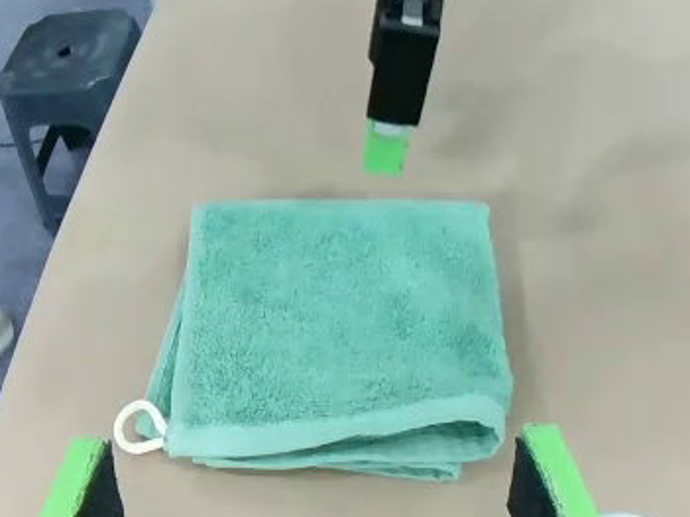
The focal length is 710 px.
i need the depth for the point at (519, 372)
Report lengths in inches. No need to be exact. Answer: 15 in
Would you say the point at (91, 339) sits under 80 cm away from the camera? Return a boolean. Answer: true
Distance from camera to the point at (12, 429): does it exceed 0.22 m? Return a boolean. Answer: true
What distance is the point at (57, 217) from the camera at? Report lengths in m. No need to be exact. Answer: 1.56 m
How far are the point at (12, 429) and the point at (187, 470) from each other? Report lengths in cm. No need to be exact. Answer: 11 cm
